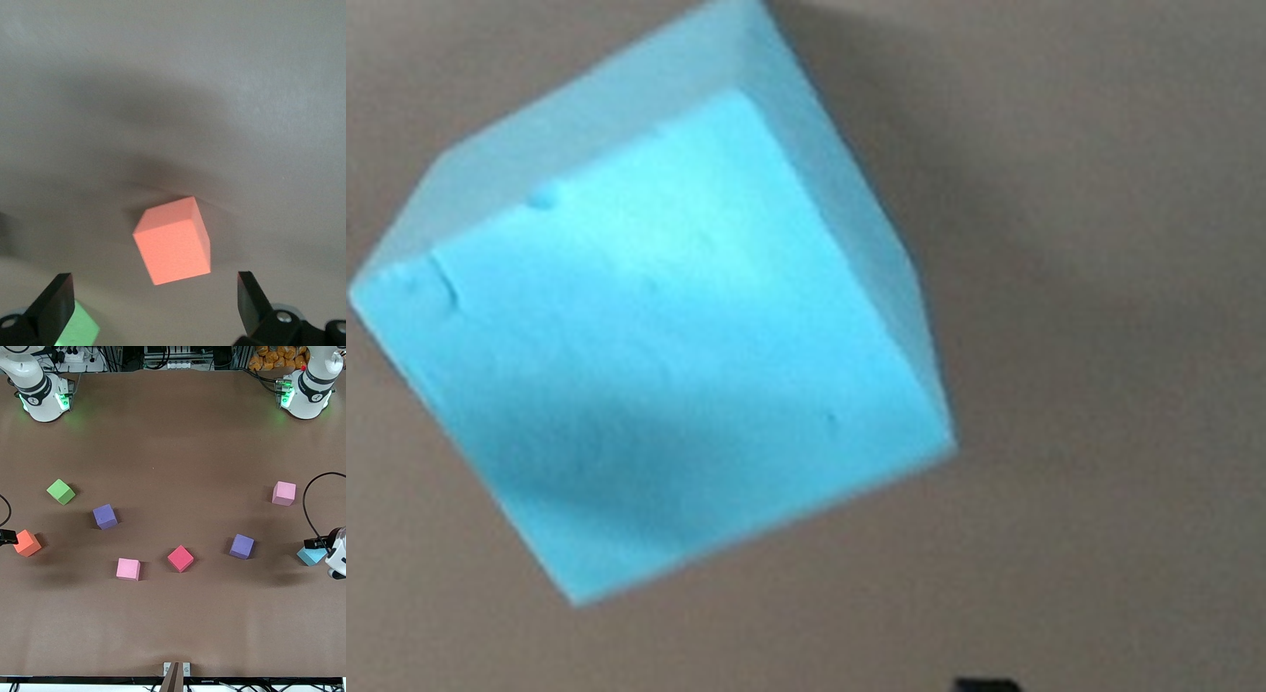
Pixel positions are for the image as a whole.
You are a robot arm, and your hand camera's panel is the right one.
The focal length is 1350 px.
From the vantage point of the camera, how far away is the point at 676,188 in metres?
0.166

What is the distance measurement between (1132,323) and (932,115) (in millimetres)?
53

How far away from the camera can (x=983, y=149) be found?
22.7cm

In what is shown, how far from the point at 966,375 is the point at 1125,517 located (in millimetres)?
44

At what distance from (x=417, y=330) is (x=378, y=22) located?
0.067 metres

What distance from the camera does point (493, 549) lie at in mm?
265

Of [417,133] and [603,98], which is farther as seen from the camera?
[417,133]

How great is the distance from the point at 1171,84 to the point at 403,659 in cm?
18.8

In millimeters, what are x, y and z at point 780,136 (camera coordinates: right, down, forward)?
(-3, -26, 167)

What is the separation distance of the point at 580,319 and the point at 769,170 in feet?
0.105

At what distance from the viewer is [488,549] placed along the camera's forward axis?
26.5 cm

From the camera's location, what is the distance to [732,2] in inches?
8.17

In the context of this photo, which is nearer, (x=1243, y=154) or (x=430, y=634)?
(x=1243, y=154)

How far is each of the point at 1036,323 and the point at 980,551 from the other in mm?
50

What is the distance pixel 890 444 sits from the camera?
7.23 inches

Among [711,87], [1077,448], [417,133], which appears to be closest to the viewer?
[711,87]

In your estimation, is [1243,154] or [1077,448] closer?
[1243,154]

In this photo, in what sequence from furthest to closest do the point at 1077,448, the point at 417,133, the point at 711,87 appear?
the point at 1077,448, the point at 417,133, the point at 711,87

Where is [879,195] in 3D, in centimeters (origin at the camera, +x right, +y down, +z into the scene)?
(1.2, -2.6, 23.0)

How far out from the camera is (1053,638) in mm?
278

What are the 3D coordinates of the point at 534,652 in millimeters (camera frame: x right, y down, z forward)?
(-56, 63, 278)

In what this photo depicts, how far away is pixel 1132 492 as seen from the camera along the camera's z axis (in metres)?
0.261

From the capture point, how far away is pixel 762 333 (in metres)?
0.176
